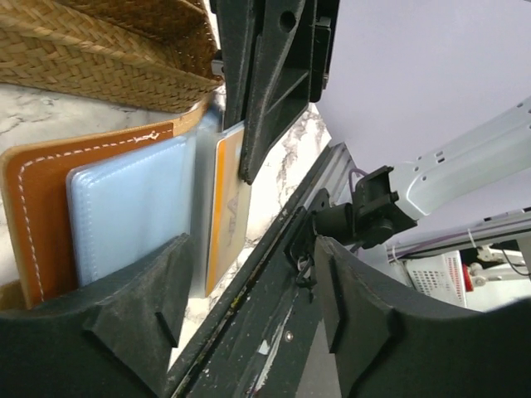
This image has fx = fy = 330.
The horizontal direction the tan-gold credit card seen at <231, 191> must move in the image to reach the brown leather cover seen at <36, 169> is left.
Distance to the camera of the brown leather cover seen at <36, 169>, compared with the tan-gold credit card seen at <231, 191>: closer.
